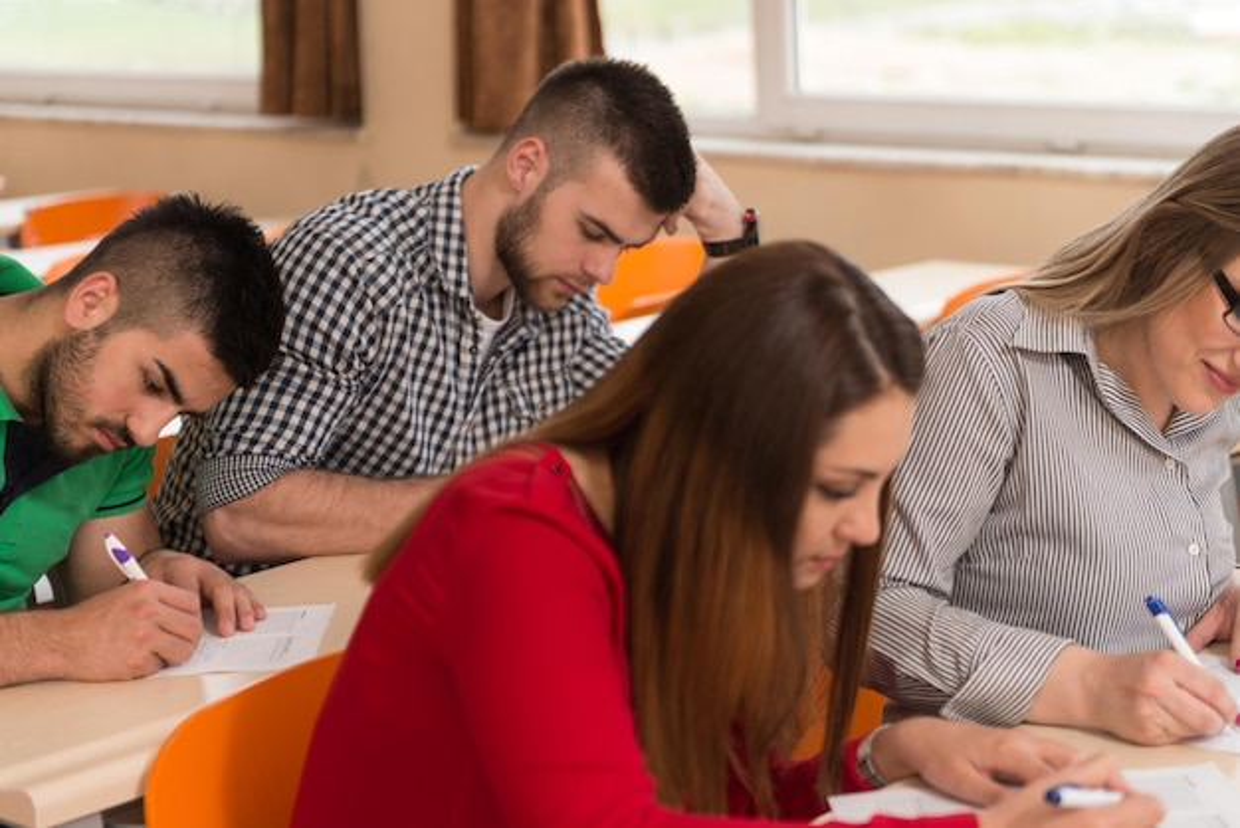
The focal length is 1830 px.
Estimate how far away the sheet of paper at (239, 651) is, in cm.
216.0
